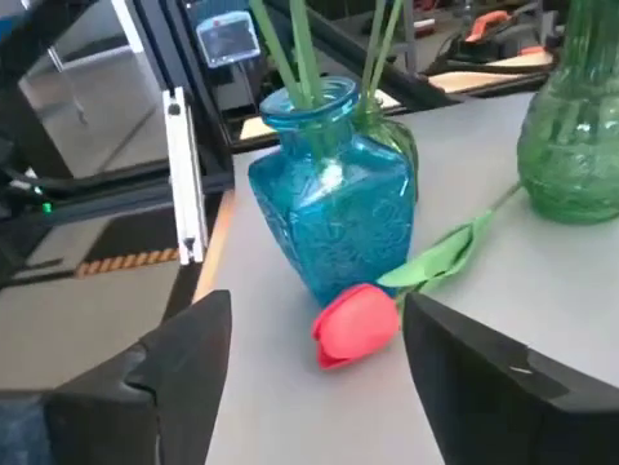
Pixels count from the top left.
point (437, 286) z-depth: 25.2 cm.
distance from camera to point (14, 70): 41.4 cm.
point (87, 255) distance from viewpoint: 202.7 cm.
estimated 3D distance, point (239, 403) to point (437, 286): 13.2 cm.
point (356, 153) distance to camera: 19.9 cm.
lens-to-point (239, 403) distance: 21.6 cm.
